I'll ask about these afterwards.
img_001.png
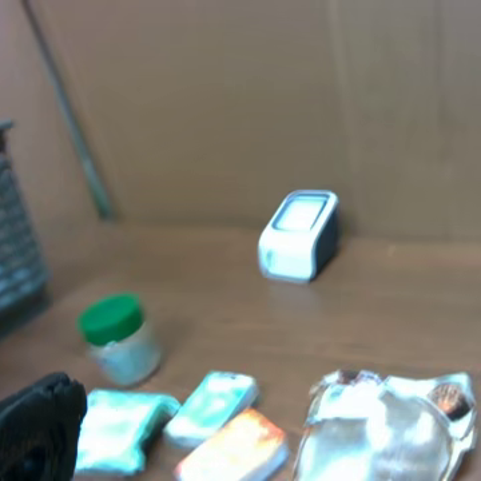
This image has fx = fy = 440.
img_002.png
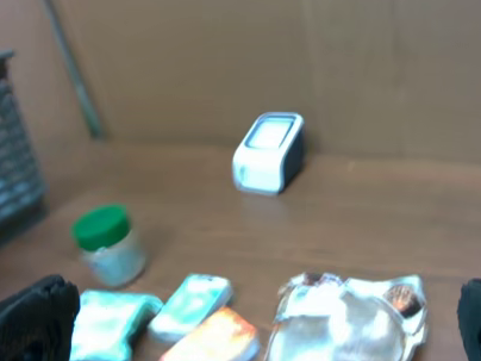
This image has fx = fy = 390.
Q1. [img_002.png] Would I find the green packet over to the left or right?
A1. Left.

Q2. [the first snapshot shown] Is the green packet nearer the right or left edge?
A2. Left.

